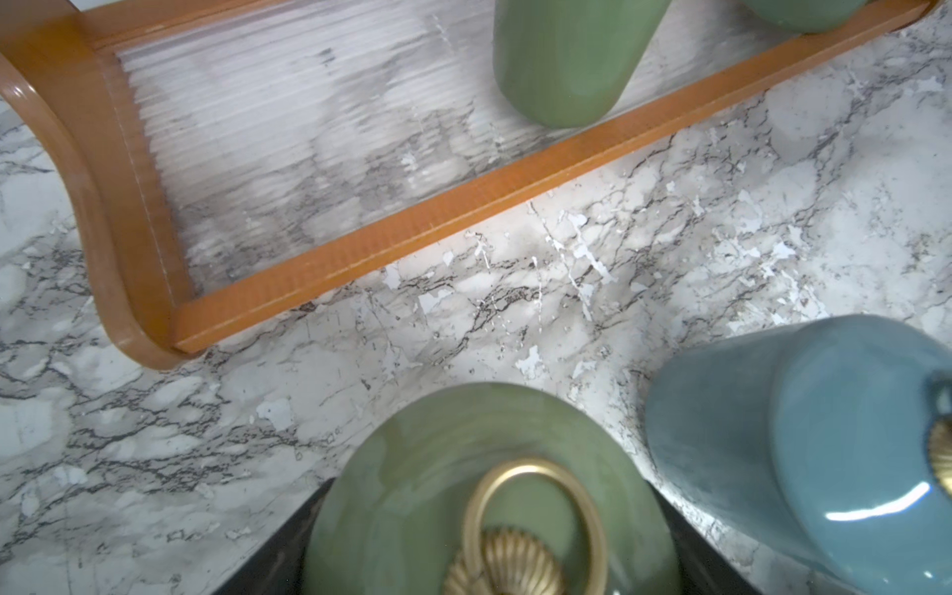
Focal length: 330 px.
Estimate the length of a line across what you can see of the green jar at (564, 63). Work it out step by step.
Physical span ≈ 6.8 cm
Endpoints: (493, 63), (637, 63)
Apparent span = 637 - 493 = 144 px
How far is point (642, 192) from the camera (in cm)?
19.7
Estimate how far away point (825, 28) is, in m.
0.197
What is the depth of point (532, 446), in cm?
6.5
